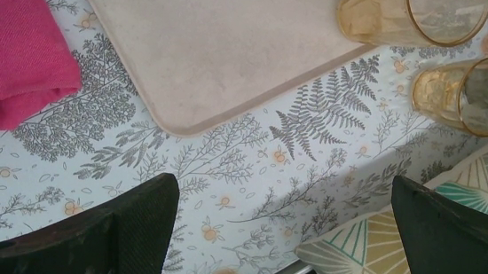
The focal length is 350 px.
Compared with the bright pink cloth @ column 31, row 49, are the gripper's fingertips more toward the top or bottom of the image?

Bottom.

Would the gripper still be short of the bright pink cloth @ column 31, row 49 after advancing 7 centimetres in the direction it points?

Yes.

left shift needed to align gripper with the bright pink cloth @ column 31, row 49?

Yes.

